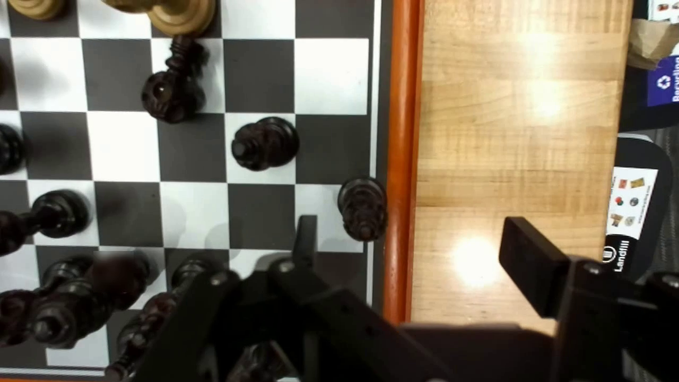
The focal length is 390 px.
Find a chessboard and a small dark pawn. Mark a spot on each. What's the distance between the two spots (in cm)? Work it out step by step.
Chessboard: at (295, 68), depth ≈ 21.2 cm
Small dark pawn: at (265, 145), depth ≈ 16.9 cm
Difference across the image ≈ 4.8 cm
Depth difference = 21.2 − 16.9 = 4.3 cm
Total distance = √(difference across the image² + depth difference²) = √(4.8² + 4.3²) = 6.4 cm
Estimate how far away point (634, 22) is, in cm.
65.2
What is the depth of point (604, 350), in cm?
7.8
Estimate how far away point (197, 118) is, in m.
0.22
